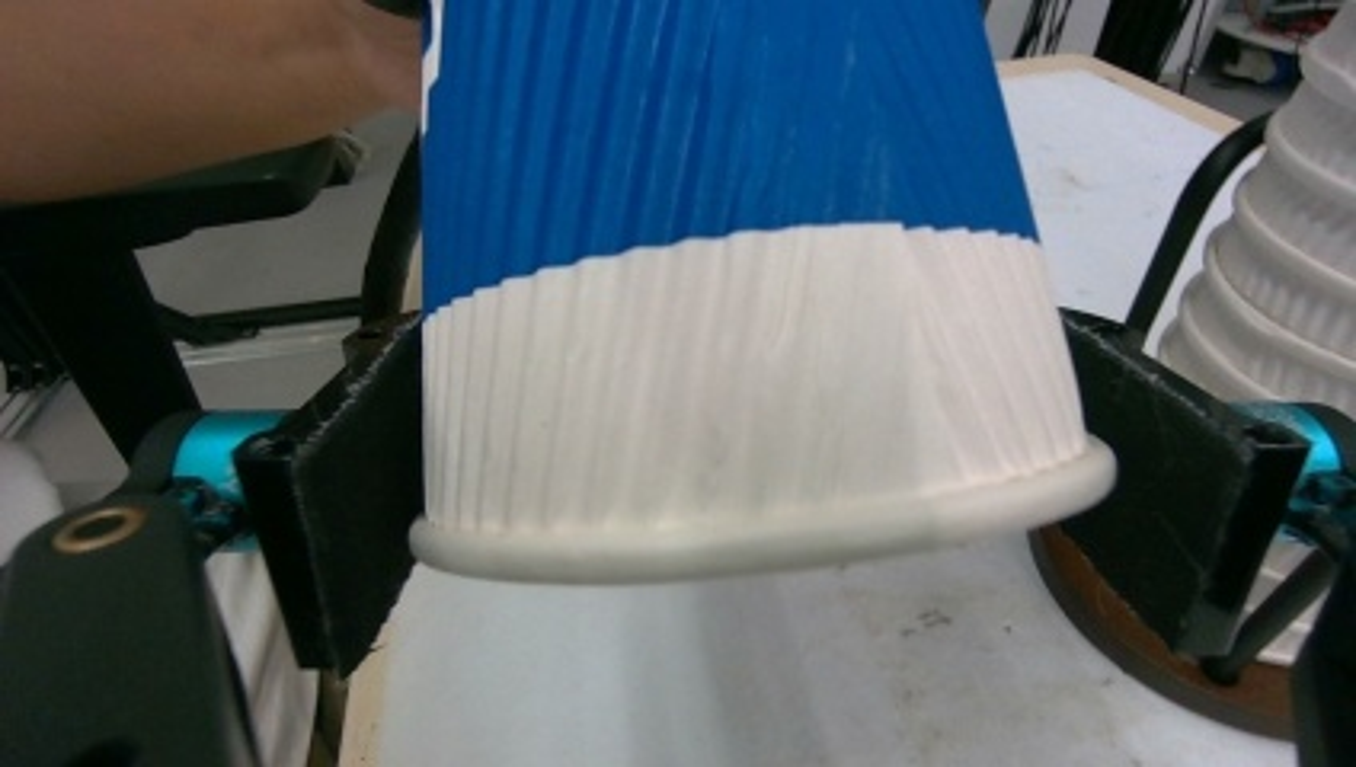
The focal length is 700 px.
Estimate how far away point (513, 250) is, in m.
0.07
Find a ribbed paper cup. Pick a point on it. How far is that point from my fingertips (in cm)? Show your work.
Where the fingertips would meet: pixel (732, 423), depth: about 11.2 cm
Ribbed paper cup: pixel (749, 372), depth: about 6.3 cm
Forward = object depth - fingertip depth = 6.3 - 11.2 = -4.9 cm
Right of the fingertips: about -0.2 cm
Down from the fingertips: about -0.7 cm
Straight-line distance = sqrt(forward^2 + right^2 + down^2) = sqrt((-4.9)^2 + (-0.2)^2 + (-0.7)^2) = 5.0 cm
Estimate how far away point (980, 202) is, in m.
0.07
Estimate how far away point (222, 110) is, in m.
0.28
